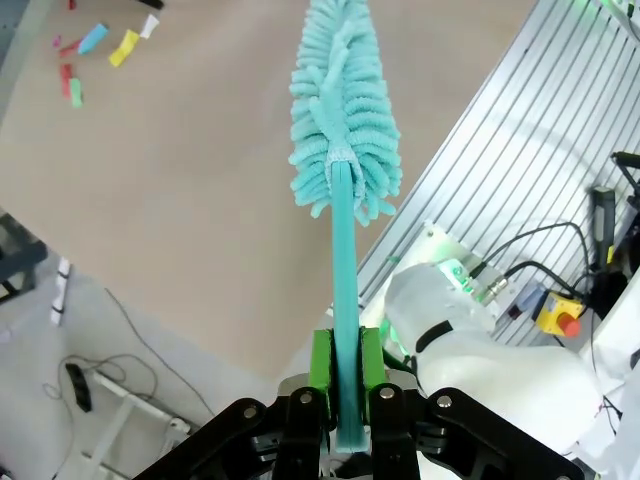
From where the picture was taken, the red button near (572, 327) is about 22 inches away.
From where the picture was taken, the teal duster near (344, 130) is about 7 inches away.
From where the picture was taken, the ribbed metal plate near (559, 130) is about 21 inches away.
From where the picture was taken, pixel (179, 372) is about 63 inches away.
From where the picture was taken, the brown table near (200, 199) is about 17 inches away.
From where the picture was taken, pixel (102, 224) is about 18 inches away.
